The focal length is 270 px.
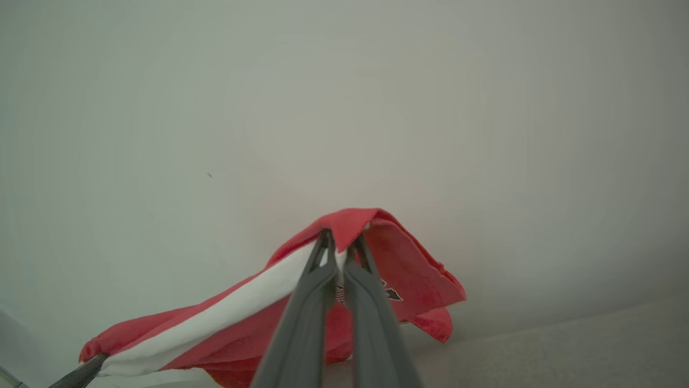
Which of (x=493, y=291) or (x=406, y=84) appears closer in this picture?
(x=406, y=84)

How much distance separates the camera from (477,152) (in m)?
0.270

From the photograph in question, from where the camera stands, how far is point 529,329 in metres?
0.334

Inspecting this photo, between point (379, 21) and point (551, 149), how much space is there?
20.7 centimetres

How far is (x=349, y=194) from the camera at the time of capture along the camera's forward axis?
337 millimetres

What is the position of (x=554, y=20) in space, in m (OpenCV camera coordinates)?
(0.176, -0.144, 0.210)

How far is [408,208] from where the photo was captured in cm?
31.7

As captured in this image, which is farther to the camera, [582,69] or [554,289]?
[554,289]

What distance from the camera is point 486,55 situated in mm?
234

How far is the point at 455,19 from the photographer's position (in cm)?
23.0

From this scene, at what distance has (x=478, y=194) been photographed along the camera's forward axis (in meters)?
0.287

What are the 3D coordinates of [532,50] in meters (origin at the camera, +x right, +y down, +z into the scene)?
(0.164, -0.124, 0.223)

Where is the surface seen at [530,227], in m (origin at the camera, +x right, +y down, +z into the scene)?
(0.205, 0.037, 0.286)

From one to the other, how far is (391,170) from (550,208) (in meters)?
0.171

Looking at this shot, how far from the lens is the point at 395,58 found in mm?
257

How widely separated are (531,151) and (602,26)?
112 mm

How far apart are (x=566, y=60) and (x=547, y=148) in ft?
0.256

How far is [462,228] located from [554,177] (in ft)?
0.343

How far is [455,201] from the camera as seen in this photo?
11.74 inches

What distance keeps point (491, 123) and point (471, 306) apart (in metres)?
0.243

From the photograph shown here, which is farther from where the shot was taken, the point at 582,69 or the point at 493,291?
the point at 493,291
